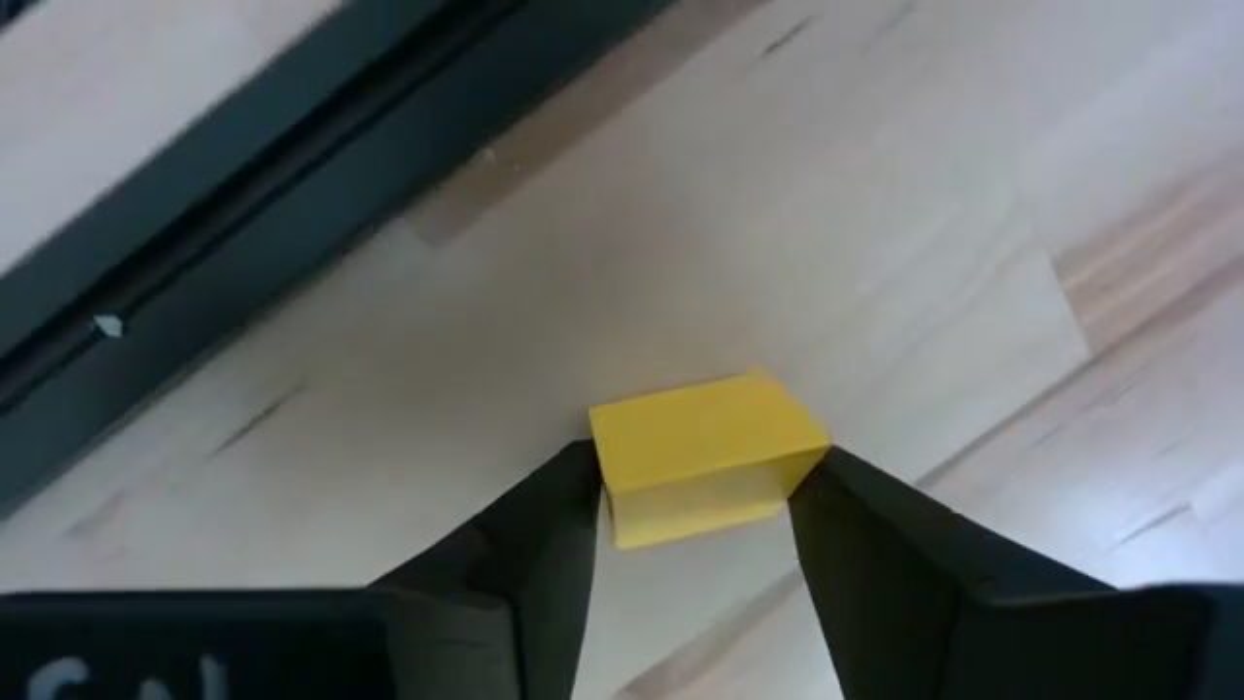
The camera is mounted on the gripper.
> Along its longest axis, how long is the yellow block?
approx. 0.033 metres
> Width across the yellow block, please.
approx. 0.023 metres
